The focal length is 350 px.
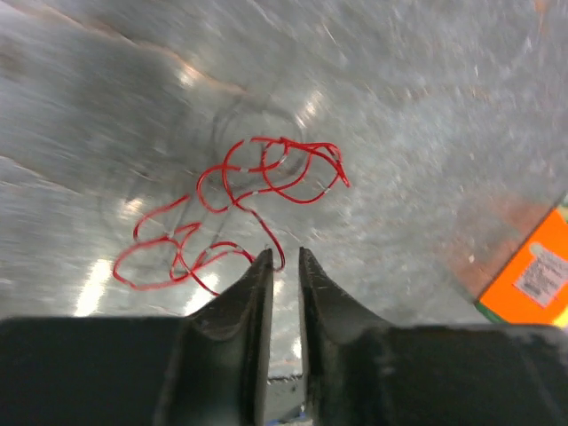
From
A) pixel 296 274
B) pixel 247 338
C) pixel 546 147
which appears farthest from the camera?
pixel 546 147

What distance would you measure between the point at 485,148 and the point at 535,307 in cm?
22.2

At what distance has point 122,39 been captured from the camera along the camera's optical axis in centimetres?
10.5

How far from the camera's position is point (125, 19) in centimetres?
10.3

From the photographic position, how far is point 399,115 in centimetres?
17.8

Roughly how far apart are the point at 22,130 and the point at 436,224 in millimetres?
246

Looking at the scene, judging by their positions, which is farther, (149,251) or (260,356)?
(149,251)

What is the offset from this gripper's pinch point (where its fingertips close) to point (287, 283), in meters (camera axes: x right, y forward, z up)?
(0.001, 0.063, -0.023)

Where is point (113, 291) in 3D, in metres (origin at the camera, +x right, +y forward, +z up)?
(-0.079, 0.155, -0.035)

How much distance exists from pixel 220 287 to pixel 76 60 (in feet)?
0.40

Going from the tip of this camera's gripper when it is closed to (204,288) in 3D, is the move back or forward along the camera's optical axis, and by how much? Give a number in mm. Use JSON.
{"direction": "forward", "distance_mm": 33}

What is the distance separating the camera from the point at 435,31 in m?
0.16

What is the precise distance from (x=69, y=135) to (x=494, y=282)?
0.42 meters

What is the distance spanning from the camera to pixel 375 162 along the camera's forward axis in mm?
190

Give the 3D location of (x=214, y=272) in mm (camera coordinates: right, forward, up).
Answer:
(-39, 178, -30)

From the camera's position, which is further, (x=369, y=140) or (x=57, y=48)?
(x=369, y=140)

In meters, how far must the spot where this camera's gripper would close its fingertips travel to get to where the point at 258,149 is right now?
0.05

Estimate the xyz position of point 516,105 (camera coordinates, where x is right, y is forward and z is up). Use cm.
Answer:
(14.6, 22.2, 7.0)

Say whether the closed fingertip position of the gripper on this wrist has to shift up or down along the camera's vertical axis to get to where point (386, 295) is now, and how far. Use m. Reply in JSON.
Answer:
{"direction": "down", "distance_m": 0.048}

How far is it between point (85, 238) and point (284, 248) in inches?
3.84

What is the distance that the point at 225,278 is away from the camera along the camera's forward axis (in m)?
0.18

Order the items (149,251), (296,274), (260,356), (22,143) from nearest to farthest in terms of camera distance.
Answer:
(260,356)
(22,143)
(149,251)
(296,274)

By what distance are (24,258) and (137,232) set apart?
0.04m

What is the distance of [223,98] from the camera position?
0.13 meters

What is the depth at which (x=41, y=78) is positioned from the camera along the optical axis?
0.332 ft

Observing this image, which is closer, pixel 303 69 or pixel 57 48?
pixel 57 48

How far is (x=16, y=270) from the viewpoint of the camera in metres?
0.13
